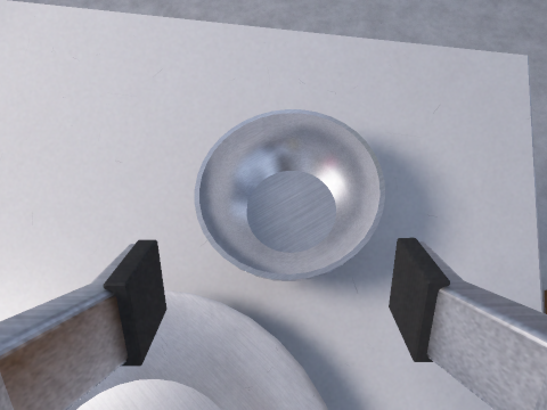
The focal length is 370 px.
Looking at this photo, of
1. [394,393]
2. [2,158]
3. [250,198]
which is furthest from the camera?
[2,158]

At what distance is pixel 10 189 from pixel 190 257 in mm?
154

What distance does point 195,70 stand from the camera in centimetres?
31.6

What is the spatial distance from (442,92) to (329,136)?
11.1 cm

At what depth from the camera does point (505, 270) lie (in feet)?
0.730

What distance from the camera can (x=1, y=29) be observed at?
14.20 inches

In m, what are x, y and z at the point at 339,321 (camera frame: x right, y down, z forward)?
(0.040, 0.070, 0.219)

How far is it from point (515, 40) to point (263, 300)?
1.296 m

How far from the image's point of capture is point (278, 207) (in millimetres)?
250

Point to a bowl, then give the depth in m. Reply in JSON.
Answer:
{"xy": [290, 195], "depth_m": 0.253}

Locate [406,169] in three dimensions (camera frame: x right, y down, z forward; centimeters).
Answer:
(9.5, -2.6, 25.8)

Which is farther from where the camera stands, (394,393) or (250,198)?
(250,198)

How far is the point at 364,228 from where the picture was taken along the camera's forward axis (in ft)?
0.710

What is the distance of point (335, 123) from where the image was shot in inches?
9.14

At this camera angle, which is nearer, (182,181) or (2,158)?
(182,181)

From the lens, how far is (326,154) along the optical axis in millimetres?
251

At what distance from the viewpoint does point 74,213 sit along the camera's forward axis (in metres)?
0.268

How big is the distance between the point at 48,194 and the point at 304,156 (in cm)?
19.1
